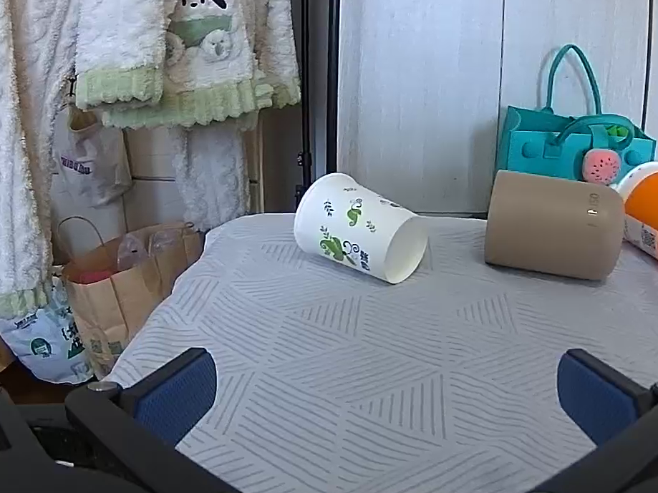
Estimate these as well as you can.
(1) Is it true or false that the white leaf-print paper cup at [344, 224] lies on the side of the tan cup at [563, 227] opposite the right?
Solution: true
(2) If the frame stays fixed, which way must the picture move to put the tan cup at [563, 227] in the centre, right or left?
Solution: left
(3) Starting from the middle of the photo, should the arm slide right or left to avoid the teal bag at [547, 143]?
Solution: left
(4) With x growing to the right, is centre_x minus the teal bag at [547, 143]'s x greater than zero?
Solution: no
